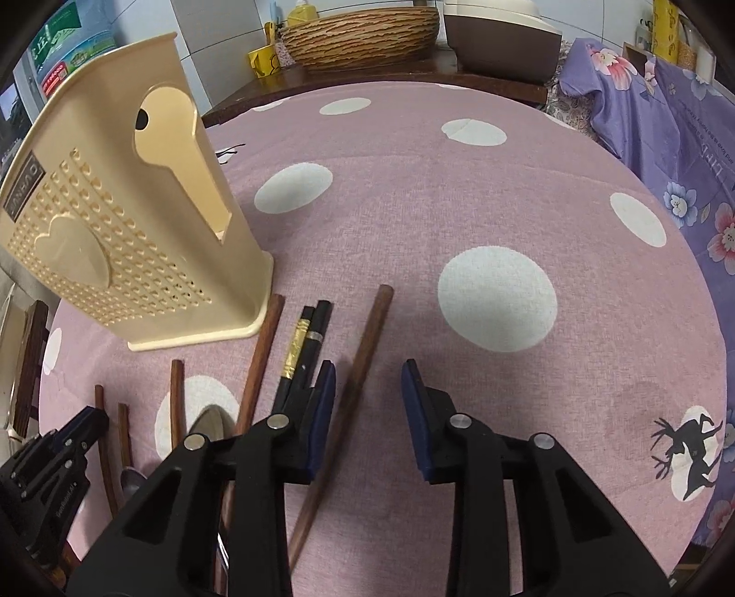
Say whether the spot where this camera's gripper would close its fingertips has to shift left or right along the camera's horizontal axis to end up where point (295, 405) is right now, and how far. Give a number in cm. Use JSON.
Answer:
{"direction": "left", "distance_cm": 2.5}

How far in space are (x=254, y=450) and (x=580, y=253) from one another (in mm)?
205

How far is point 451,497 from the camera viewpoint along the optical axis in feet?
0.311

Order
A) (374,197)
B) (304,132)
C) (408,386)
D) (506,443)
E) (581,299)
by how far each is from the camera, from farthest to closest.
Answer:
1. (304,132)
2. (374,197)
3. (581,299)
4. (408,386)
5. (506,443)

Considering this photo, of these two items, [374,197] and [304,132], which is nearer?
[374,197]

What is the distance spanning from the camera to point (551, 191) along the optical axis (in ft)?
0.603

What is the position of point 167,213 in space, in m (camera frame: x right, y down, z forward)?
(-0.073, -0.030, 0.080)

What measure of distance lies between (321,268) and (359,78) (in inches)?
18.58

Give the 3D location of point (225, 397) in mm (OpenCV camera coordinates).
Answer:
(-78, 55, 134)

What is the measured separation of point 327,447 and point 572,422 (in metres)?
0.118

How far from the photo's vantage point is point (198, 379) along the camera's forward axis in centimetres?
14.1

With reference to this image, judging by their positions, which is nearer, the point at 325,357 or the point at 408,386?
the point at 408,386

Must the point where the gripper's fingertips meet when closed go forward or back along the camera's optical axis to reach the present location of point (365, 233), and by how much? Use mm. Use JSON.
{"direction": "forward", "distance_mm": 52}

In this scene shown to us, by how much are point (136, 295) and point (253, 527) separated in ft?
0.420

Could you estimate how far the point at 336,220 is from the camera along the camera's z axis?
192mm

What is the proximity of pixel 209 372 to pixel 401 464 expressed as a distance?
117mm

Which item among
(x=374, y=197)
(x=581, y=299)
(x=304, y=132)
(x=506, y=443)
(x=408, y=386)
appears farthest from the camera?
(x=304, y=132)

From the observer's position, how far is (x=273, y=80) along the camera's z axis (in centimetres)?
55.7

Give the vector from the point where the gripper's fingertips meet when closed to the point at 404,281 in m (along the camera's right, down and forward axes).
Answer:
(0.019, -0.045, 0.027)

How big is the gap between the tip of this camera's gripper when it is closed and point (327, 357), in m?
0.024

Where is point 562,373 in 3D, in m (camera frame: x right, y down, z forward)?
(0.098, 0.039, 0.114)

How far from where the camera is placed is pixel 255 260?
0.515 ft

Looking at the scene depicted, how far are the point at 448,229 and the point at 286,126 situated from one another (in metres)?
0.279

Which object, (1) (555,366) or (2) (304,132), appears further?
(2) (304,132)

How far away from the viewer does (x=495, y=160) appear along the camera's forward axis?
0.211 metres

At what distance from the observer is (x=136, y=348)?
15.5 cm

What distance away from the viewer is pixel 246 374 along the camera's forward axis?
0.140m
